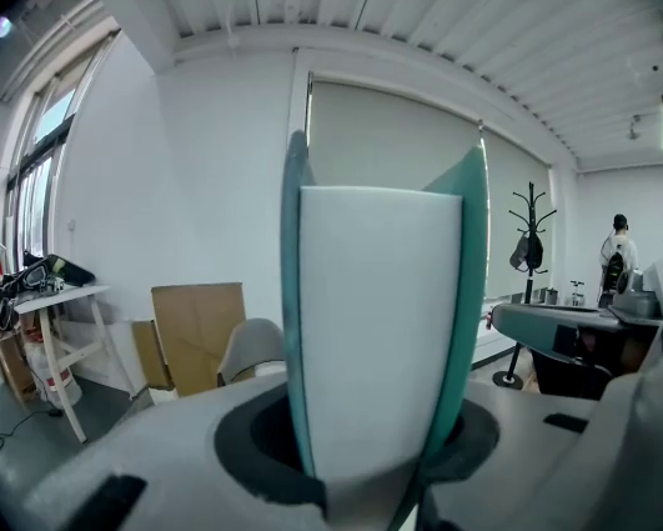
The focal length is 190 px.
Which is at a greater distance from the camera, the book seen at (378, 319) or pixel (467, 124)? Reply in plain English.
=> It's pixel (467, 124).
Which of pixel (388, 409) or pixel (478, 130) is the shorter distance from the camera? Reply in plain English.
=> Going with pixel (388, 409).
What's the distance from my viewpoint to pixel (236, 258)? Reply in plain English.
=> I'd say 1.091 meters.
I'd like the distance from the camera to pixel (330, 141). Reply in plain English.
=> Somewhere near 1.279 meters.
depth of pixel (224, 161) relative to pixel (324, 282), how much more
Reply in plain English.
=> My estimate is 0.979 meters.
